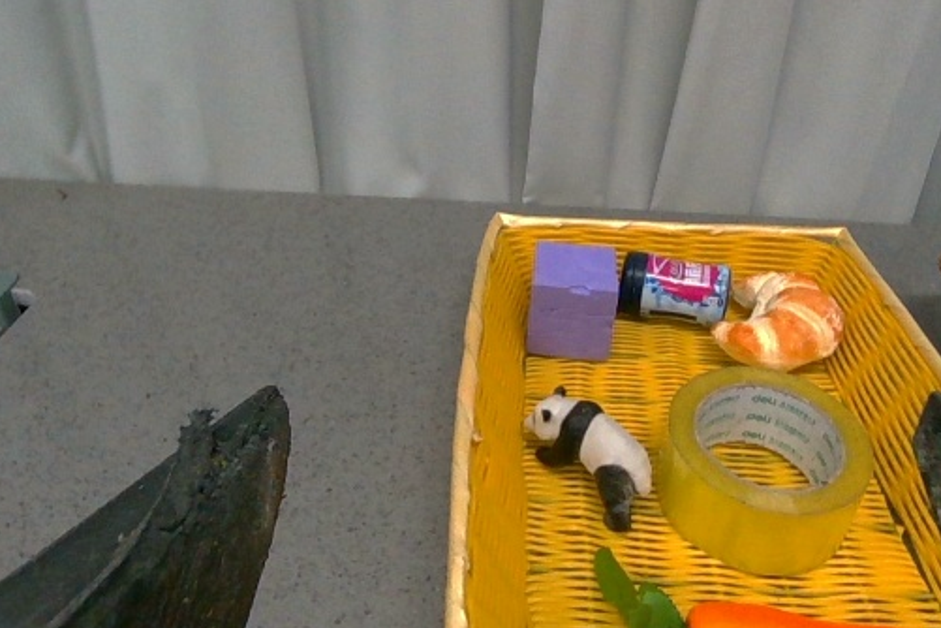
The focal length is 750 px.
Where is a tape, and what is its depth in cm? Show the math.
Pixel: (780, 531)
Endpoints: (670, 429), (854, 511)
Size in pixels = √((854 − 670)² + (511 − 429)²) = 201 px
True size ≈ 9.9 cm
Depth = focal length × true size ÷ size in pixels = 750 × 9.9 ÷ 201 = 36.9 cm
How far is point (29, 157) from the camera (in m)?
0.714
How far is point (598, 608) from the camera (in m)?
0.369
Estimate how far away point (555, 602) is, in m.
0.369
